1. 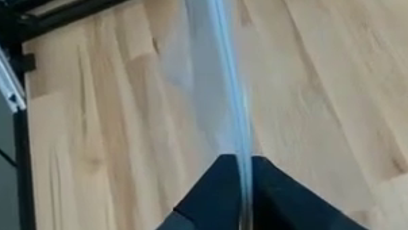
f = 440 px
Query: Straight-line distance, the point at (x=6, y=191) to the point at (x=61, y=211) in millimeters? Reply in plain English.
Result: The vector from the point at (x=6, y=191) to the point at (x=61, y=211) has a length of 1014 millimetres.
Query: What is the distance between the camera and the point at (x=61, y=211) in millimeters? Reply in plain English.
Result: Looking through the camera, the point at (x=61, y=211) is about 502 millimetres away.
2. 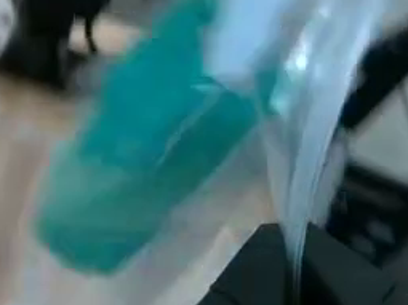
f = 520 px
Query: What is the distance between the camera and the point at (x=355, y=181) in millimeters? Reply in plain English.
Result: Relative to the camera, the point at (x=355, y=181) sits at a depth of 753 millimetres.
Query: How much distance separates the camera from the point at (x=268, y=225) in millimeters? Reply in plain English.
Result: The point at (x=268, y=225) sits 98 millimetres from the camera.
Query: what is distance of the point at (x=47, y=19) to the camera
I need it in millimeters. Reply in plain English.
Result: The point at (x=47, y=19) sits 556 millimetres from the camera.
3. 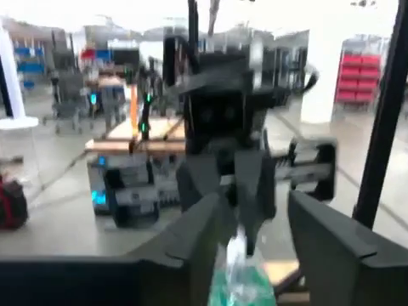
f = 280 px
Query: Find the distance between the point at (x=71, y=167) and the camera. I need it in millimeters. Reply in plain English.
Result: The distance between the lens and the point at (x=71, y=167) is 3656 millimetres.
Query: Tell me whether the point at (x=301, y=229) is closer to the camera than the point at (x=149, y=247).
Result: no
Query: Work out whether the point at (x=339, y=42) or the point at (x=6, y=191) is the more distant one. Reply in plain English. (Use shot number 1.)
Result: Of the pair the point at (x=339, y=42) and the point at (x=6, y=191), the one farther out is the point at (x=6, y=191).
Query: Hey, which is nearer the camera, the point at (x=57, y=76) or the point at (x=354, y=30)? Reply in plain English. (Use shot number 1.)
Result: Between the point at (x=57, y=76) and the point at (x=354, y=30), the one closer to the camera is the point at (x=354, y=30).
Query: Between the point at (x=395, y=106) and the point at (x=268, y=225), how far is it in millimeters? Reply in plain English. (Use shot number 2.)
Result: The straight-line distance between the point at (x=268, y=225) and the point at (x=395, y=106) is 2842 millimetres.
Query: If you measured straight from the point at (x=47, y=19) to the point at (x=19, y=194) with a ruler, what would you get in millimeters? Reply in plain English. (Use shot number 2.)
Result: Measured point to point, the point at (x=47, y=19) and the point at (x=19, y=194) are 187 millimetres apart.
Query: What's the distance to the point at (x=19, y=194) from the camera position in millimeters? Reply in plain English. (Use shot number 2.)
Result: The range from the camera to the point at (x=19, y=194) is 507 millimetres.
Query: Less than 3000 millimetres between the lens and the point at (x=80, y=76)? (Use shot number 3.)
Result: no
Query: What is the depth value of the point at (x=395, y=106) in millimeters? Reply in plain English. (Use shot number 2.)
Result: The point at (x=395, y=106) is at a depth of 2736 millimetres.
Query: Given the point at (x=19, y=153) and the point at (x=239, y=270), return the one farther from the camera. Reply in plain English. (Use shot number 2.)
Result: Given the point at (x=19, y=153) and the point at (x=239, y=270), the farther one from the lens is the point at (x=19, y=153).
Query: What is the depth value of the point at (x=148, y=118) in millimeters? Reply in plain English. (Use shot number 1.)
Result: Relative to the camera, the point at (x=148, y=118) sits at a depth of 519 millimetres.
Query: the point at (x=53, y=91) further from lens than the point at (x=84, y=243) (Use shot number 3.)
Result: yes
